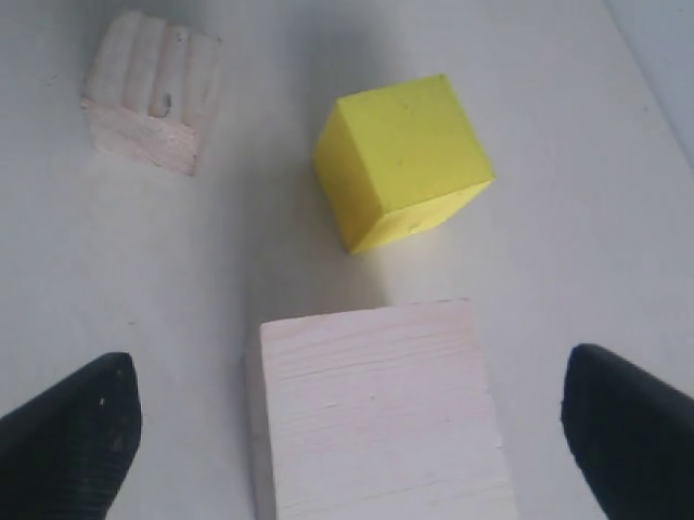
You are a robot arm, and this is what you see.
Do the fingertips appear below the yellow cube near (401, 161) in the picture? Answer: yes
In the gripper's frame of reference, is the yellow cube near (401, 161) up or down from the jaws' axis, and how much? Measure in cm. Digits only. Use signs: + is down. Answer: -2.1
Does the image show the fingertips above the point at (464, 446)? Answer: yes
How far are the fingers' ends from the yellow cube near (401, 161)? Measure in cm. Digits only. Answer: 14.2
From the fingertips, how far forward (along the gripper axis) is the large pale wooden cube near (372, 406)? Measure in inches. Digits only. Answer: 2.2
